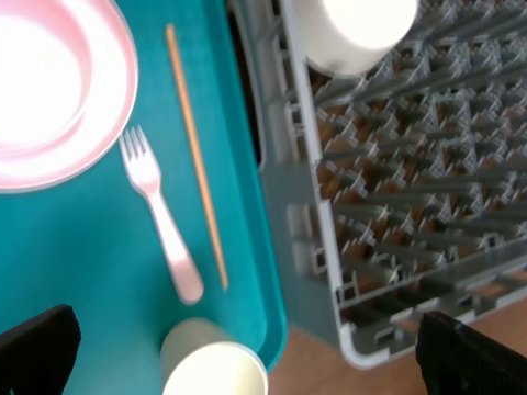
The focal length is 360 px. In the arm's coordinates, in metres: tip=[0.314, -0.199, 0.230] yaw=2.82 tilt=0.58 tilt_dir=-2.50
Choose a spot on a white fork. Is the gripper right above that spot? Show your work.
White fork: at (136, 153)
Going straight down, the gripper lands at: (153, 238)
Offset right in the picture ≈ -0.015 m
Offset up in the picture ≈ 0.074 m
Picture right, in the arm's axes = (cos(yaw), sin(yaw)) = (cos(2.82), sin(2.82)) = (-0.949, 0.316)
Picture up, in the arm's axes = (-sin(yaw), cos(yaw)) = (-0.316, -0.949)
Move = offset right × picture right + offset up × picture up = -0.015 × (-0.949, 0.316) + 0.074 × (-0.316, -0.949) = (-0.009, -0.075) m
Goal = tip + move = (0.314, -0.199) + (-0.009, -0.075) = (0.305, -0.274) m
Length of the move = √((-0.009)² + (-0.075)²) = 0.076 m
Lined up (within 0.02 m)? 0.076 ≥ 0.02, so no
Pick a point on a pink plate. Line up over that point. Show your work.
Pink plate: at (18, 76)
Going straight down, the gripper lands at: (153, 238)
Offset right in the picture ≈ -0.104 m
Offset up in the picture ≈ 0.129 m
Picture right, in the arm's axes = (cos(yaw), sin(yaw)) = (cos(2.82), sin(2.82)) = (-0.949, 0.316)
Picture up, in the arm's axes = (-sin(yaw), cos(yaw)) = (-0.316, -0.949)
Move = offset right × picture right + offset up × picture up = -0.104 × (-0.949, 0.316) + 0.129 × (-0.316, -0.949) = (0.058, -0.155) m
Goal = tip + move = (0.314, -0.199) + (0.058, -0.155) = (0.372, -0.354) m
Length of the move = √(0.058² + (-0.155)²) = 0.165 m
Lined up before the move (within 0.02 m)? 0.165 ≥ 0.02, so no
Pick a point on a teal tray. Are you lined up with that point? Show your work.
Teal tray: at (4, 256)
Going straight down, the gripper lands at: (153, 238)
Offset right in the picture ≈ -0.113 m
Offset up in the picture ≈ -0.010 m
Picture right, in the arm's axes = (cos(yaw), sin(yaw)) = (cos(2.82), sin(2.82)) = (-0.949, 0.316)
Picture up, in the arm's axes = (-sin(yaw), cos(yaw)) = (-0.316, -0.949)
Move = offset right × picture right + offset up × picture up = -0.113 × (-0.949, 0.316) + (-0.010) × (-0.316, -0.949) = (0.110, -0.026) m
Goal = tip + move = (0.314, -0.199) + (0.110, -0.026) = (0.424, -0.225) m
Length of the move = √(0.110² + (-0.026)²) = 0.113 m
Lined up (within 0.02 m)? 0.113 ≥ 0.02, so no
